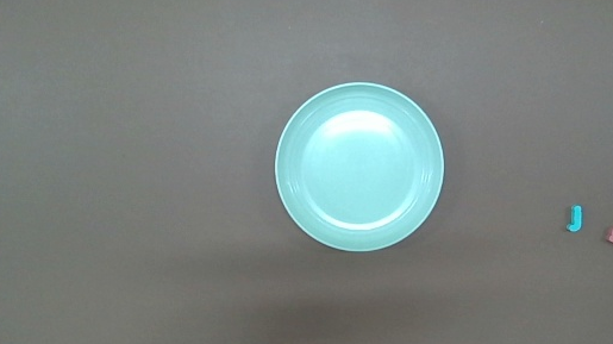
the plate @ 360,152 width:
7.8 inches.
